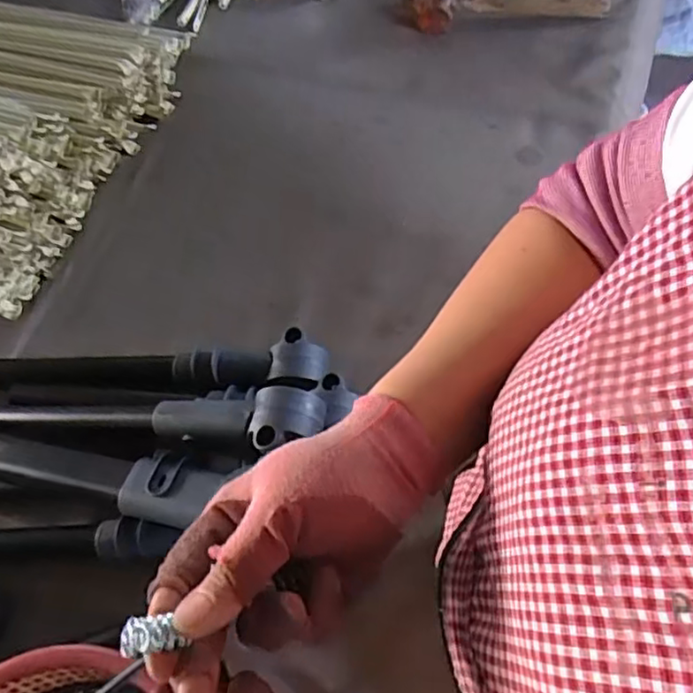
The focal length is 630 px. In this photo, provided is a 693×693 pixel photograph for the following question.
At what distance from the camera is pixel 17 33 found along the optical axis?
94.1 cm

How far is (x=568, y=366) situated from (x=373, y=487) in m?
0.107

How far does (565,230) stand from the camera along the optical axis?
0.335 metres

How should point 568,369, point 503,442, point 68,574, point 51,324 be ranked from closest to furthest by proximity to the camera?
1. point 568,369
2. point 503,442
3. point 68,574
4. point 51,324

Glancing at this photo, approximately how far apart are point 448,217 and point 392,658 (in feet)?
1.662

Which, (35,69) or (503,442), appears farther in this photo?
(35,69)

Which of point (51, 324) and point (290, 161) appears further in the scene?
point (290, 161)

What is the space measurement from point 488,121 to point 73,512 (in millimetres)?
676

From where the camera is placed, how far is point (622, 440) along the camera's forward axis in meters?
0.213

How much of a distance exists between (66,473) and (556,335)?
527 millimetres

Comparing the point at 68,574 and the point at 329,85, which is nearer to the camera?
the point at 68,574

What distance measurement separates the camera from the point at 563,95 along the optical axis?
82.0 centimetres

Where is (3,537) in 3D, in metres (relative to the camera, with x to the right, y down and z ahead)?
(-0.340, 0.188, 0.645)

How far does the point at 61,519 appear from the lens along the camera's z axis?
25.72 inches

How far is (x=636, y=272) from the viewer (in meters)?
0.237

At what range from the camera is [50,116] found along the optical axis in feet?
2.554

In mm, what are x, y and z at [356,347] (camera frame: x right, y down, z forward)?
(12, 0, 725)

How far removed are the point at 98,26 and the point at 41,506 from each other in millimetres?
716

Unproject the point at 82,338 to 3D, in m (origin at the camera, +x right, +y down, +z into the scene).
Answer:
(-0.317, -0.012, 0.762)

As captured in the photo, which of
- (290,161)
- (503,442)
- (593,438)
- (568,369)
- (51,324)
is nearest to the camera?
(593,438)

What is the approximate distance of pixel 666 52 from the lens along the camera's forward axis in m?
1.707

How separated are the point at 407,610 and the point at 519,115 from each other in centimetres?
61.5

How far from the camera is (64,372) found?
2.363 feet
